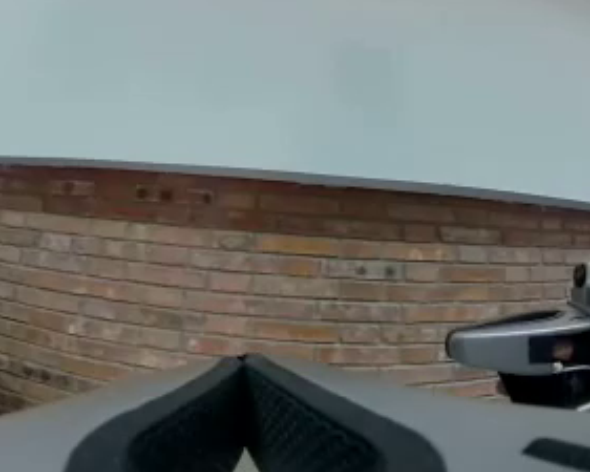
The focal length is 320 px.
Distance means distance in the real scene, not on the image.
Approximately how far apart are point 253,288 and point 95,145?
58.5 cm

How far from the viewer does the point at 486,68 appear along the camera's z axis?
90.7 cm

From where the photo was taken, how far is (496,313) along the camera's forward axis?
38.22 inches

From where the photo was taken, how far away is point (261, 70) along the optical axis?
80.0 cm

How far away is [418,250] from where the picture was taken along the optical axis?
95.4 centimetres

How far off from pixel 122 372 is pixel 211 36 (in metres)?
1.014

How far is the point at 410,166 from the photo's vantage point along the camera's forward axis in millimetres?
823

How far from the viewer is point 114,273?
816 millimetres

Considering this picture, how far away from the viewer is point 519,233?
3.335 feet

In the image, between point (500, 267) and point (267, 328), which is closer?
point (267, 328)

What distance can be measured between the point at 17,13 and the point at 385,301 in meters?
1.614

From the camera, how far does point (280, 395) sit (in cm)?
9.3

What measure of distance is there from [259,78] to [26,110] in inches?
28.20

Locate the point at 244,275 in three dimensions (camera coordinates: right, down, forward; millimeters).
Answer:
(-137, 112, 872)

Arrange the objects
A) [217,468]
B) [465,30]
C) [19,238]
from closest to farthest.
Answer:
1. [217,468]
2. [19,238]
3. [465,30]

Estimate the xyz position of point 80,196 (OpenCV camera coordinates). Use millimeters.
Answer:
(-650, -115, 824)

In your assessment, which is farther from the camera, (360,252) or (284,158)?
(360,252)

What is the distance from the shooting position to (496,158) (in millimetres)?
867

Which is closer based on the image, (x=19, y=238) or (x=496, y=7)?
(x=19, y=238)

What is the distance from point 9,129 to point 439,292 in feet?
4.586

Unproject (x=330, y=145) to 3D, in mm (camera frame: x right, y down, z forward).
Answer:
(95, -230, 799)

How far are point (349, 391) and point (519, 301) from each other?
1176 mm

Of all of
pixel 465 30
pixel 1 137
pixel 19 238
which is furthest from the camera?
pixel 465 30
